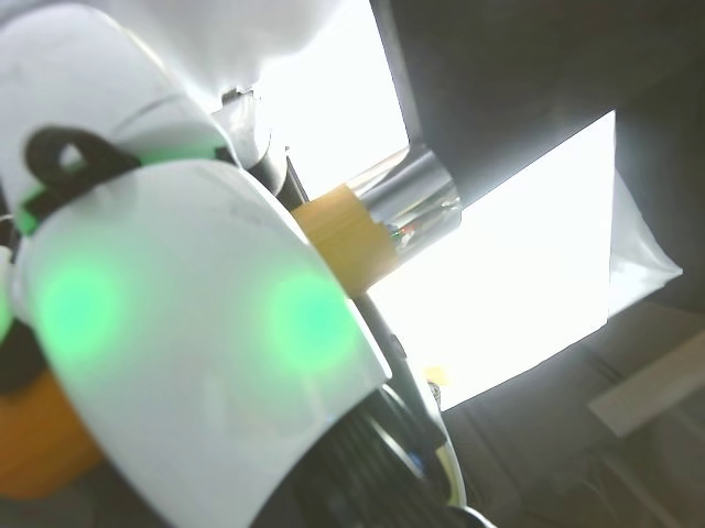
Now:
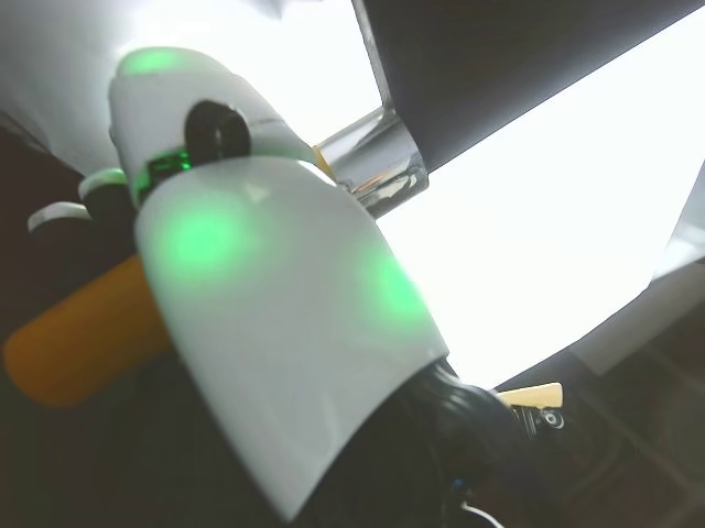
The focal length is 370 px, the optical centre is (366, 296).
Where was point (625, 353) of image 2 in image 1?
[649, 417]
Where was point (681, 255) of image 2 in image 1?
[628, 291]
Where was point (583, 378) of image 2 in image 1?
[604, 440]
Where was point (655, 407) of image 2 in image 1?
[689, 482]
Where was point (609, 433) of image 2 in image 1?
[634, 505]
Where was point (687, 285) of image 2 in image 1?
out of view
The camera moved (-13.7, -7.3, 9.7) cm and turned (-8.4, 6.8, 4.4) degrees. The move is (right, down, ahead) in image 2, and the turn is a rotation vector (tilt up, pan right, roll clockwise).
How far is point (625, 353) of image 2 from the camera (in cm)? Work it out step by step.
In image 1: (649, 417)
Lens distortion: too large to triangulate
Estimated depth ≈ 179.9 cm
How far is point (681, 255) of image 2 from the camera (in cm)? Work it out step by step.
In image 1: (628, 291)
Lens distortion: too large to triangulate
Estimated depth ≈ 59.3 cm
